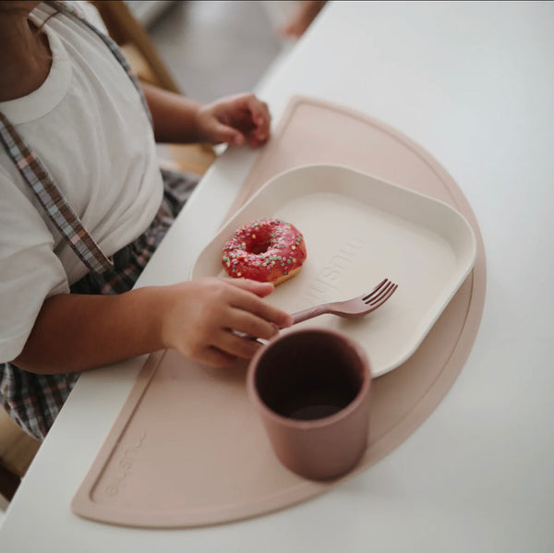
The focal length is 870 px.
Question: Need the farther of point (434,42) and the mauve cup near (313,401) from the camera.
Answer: That's point (434,42).

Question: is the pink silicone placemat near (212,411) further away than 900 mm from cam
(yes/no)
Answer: no

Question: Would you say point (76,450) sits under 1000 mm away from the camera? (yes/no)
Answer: yes

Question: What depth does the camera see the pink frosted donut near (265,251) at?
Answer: Maybe 696 mm.

